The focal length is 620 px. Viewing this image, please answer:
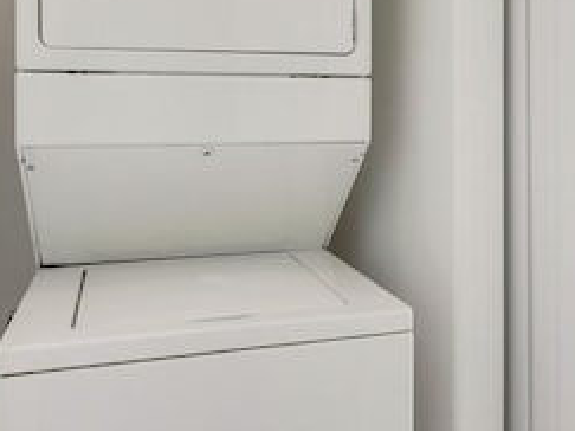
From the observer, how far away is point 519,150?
1393mm

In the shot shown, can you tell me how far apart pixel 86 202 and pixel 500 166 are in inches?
37.8

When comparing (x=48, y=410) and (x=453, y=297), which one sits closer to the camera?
(x=48, y=410)

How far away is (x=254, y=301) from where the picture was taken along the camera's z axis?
1.32m

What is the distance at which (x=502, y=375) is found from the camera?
150 cm

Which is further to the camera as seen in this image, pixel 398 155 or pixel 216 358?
pixel 398 155

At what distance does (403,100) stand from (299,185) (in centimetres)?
37

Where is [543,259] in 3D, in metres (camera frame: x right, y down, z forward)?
(0.56, 0.08, 1.38)

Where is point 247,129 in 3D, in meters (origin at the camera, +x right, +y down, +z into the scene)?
(-0.09, -0.20, 1.36)

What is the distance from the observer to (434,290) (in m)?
1.51

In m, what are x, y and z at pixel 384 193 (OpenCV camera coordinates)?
(0.28, -0.08, 1.77)

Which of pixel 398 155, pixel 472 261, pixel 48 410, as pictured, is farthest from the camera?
pixel 398 155

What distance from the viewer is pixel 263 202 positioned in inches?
61.9

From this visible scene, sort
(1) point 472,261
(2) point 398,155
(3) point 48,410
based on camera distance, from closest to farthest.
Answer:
(3) point 48,410, (1) point 472,261, (2) point 398,155

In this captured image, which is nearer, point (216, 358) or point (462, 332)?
point (216, 358)

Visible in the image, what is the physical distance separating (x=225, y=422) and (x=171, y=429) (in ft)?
0.32

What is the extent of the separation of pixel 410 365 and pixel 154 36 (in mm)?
852

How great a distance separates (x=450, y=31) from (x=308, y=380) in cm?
80

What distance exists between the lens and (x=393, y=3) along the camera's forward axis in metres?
1.63

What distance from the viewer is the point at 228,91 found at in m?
1.34

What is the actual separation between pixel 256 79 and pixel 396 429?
768 millimetres

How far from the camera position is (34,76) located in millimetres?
1217

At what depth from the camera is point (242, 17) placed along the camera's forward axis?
1.31m
